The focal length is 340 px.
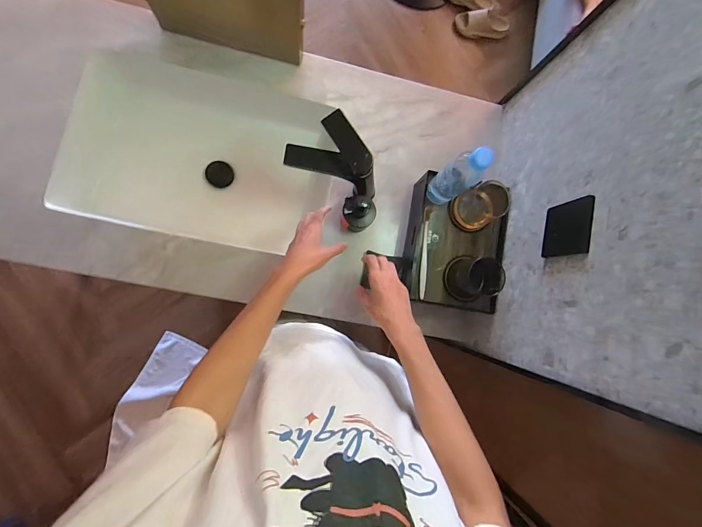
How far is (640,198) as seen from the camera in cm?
41.8

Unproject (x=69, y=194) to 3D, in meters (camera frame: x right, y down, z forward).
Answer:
(-0.590, -0.146, 0.728)

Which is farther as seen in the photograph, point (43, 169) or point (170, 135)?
point (170, 135)

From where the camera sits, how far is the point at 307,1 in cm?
161.2

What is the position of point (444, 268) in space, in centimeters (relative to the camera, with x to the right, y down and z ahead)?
(18.9, 1.0, 68.9)

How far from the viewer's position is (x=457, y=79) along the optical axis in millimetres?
1742

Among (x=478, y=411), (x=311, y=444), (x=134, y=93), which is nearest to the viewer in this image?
(x=311, y=444)

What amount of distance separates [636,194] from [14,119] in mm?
1067

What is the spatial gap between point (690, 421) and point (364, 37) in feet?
6.391

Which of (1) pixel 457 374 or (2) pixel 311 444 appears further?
(1) pixel 457 374

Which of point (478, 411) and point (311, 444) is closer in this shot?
point (311, 444)

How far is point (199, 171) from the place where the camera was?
0.843m

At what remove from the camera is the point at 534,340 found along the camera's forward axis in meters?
0.556

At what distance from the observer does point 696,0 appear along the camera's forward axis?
397 millimetres

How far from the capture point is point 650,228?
1.302 ft

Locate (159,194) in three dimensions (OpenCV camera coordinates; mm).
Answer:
(-456, -164, 823)

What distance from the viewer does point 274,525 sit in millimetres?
239

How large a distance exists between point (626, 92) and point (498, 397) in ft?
1.736

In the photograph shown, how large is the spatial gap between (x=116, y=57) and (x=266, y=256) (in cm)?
51.7

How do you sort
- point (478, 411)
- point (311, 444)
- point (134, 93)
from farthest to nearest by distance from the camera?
1. point (134, 93)
2. point (478, 411)
3. point (311, 444)

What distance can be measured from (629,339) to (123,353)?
1817 mm

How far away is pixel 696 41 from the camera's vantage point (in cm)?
38.9

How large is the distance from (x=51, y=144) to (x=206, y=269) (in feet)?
1.295
